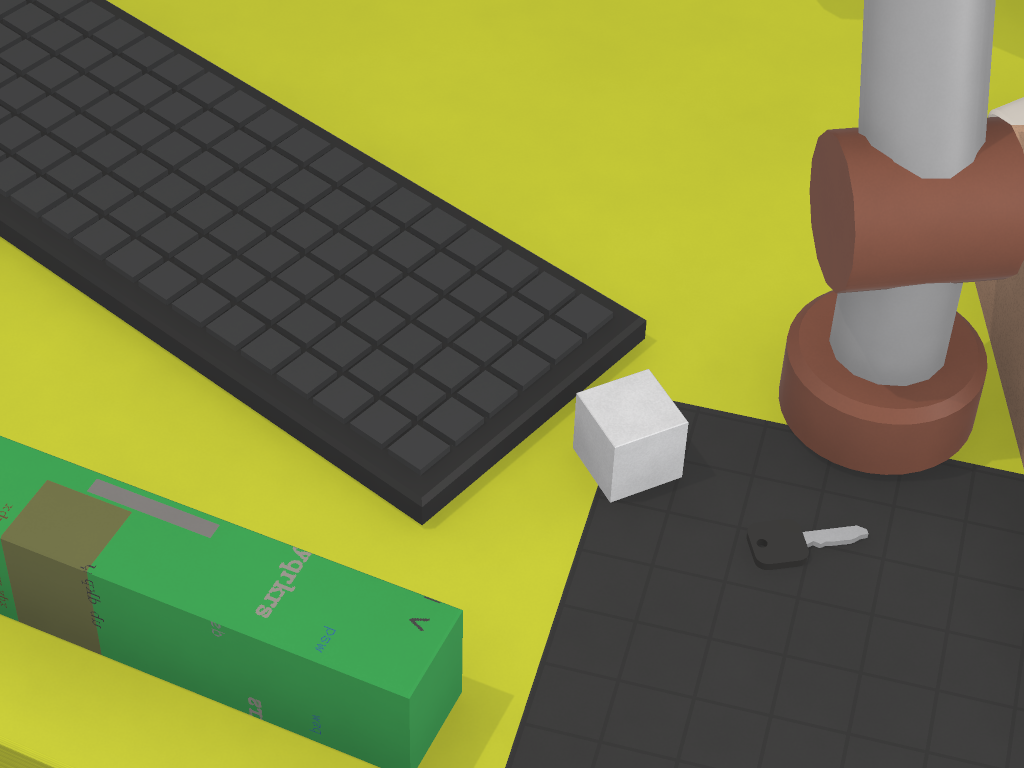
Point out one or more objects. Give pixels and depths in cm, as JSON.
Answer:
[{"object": "key", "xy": [793, 542], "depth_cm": 78.6}, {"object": "cube", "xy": [629, 435], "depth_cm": 78.4}]

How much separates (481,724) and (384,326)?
0.18m

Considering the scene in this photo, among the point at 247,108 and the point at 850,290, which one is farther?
the point at 247,108

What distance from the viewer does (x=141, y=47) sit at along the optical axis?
0.96m

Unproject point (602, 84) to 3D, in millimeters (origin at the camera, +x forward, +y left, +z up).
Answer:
(976, -40, 134)

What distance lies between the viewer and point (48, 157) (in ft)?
2.97

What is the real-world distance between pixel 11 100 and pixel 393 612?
345mm

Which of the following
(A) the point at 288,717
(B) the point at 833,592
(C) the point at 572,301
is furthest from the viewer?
(C) the point at 572,301

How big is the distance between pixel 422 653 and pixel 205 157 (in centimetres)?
29.6

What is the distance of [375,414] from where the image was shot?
0.81m

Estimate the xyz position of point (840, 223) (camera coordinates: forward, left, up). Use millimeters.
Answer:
(751, -113, 55)

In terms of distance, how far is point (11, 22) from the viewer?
969mm

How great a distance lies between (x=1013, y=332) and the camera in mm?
832

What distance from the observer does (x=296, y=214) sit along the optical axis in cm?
88.8

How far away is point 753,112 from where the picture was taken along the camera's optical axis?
37.99 inches

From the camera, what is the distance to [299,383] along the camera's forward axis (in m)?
0.82

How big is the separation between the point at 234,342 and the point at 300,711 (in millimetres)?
173

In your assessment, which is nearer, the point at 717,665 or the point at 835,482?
the point at 717,665
